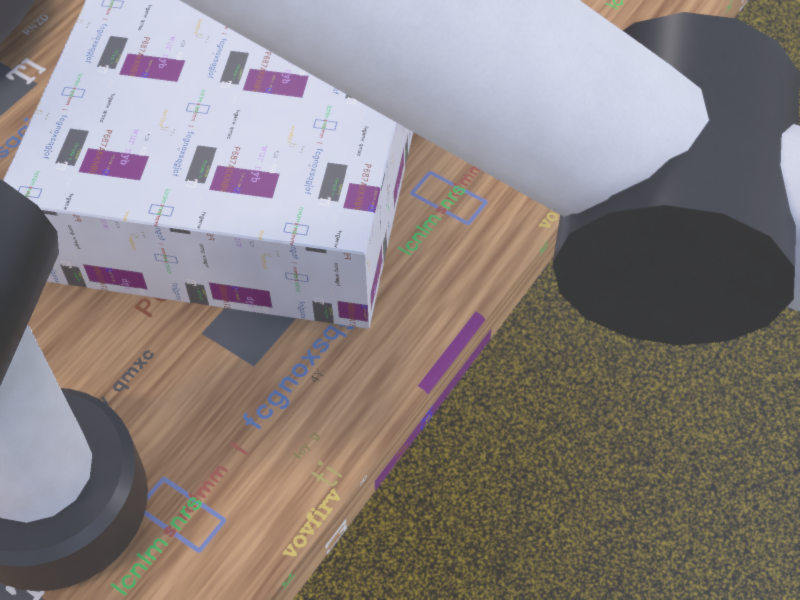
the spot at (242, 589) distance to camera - 465mm
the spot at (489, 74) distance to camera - 243mm
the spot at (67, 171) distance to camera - 507mm
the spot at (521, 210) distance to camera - 567mm
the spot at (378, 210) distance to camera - 504mm
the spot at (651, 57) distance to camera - 272mm
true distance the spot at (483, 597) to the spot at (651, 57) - 1021mm
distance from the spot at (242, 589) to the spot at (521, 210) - 221mm
